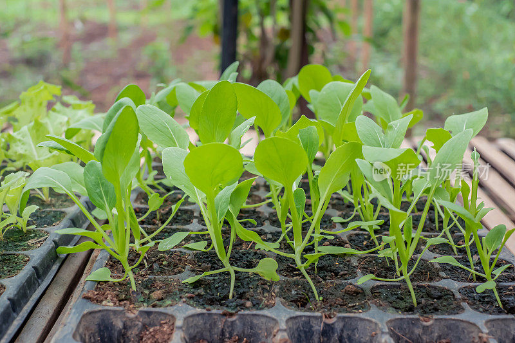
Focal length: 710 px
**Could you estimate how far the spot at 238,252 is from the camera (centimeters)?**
about 40.2 centimeters

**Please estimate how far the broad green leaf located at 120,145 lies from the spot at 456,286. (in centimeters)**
about 18.6 centimeters

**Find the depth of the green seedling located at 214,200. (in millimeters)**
about 353 millimeters

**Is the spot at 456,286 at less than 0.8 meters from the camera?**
yes

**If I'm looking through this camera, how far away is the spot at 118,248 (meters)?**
about 0.363 meters

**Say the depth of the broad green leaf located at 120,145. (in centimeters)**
about 32.9 centimeters

